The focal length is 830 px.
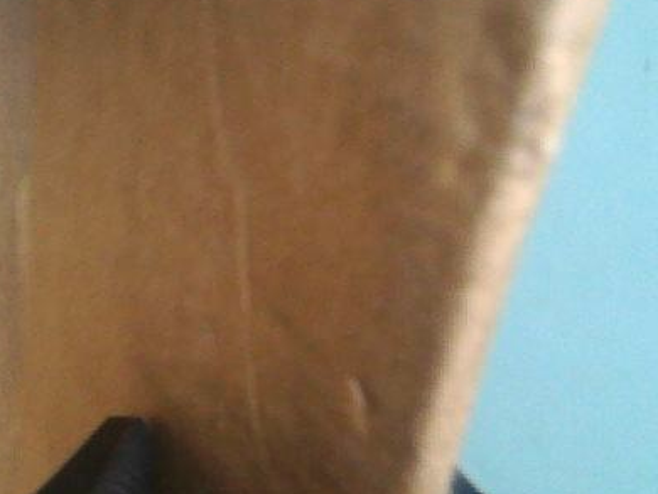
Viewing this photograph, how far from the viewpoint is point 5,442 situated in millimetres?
197

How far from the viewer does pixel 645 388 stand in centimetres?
23.1

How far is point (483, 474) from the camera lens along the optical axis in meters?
0.23

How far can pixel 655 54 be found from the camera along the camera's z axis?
22.9 centimetres

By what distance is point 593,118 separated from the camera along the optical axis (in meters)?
0.23

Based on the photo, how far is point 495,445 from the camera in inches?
8.97

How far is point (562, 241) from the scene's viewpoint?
229 mm

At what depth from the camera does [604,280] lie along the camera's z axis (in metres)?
0.23
